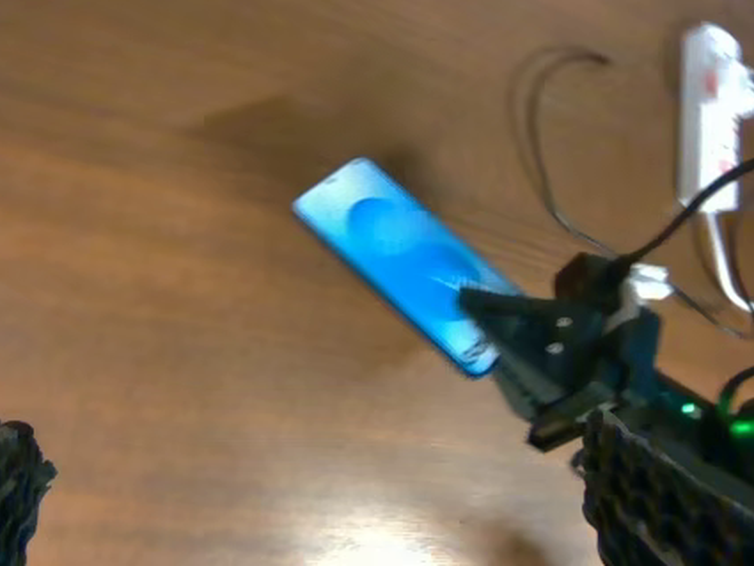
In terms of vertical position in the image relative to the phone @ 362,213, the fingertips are further down.
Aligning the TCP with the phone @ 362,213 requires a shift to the right.
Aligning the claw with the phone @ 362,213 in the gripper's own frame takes 3.0 cm to the right and 8.2 cm down.
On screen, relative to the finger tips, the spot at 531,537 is lower.
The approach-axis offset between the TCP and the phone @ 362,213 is 29.8 cm.
